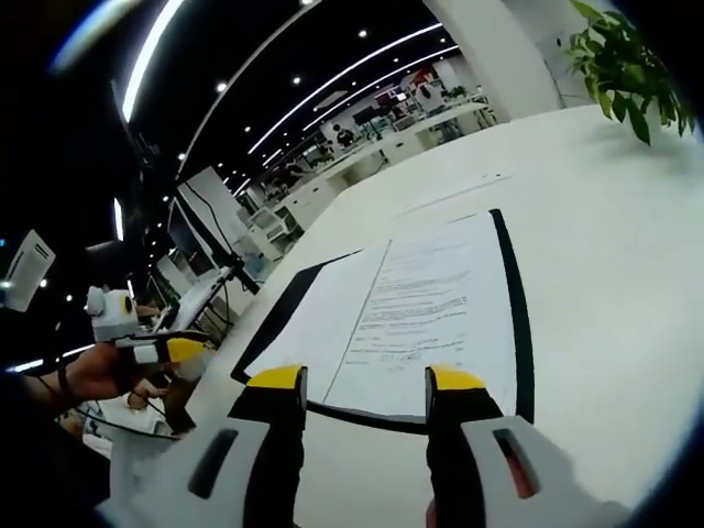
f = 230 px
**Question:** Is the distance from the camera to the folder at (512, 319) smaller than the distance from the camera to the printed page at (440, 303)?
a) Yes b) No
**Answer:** a

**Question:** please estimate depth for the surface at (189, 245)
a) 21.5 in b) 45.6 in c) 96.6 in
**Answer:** a

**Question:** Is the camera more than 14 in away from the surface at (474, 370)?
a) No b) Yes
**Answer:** a

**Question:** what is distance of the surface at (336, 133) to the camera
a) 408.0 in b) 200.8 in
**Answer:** b

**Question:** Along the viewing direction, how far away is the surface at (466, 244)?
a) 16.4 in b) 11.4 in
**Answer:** b

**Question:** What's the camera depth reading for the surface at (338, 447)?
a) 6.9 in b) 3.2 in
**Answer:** a

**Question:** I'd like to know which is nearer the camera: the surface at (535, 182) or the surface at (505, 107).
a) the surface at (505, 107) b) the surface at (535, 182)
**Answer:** b

